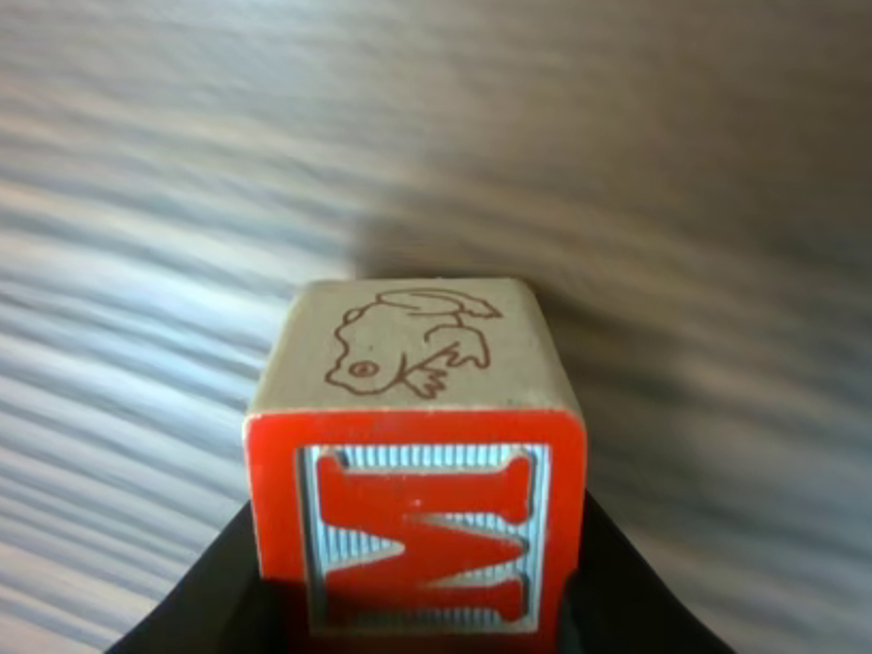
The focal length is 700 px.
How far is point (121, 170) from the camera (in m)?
0.098
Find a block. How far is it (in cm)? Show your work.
Location: (416, 429)
Endpoints: (249, 466), (583, 466)
Apparent size = 583 - 249 = 334 px
Real size ≈ 3.2 cm
Distance = focal length * real size / apparent size = 700 * 3.2 / 334 = 6.7 cm
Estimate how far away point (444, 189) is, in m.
0.090
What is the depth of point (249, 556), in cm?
7.0
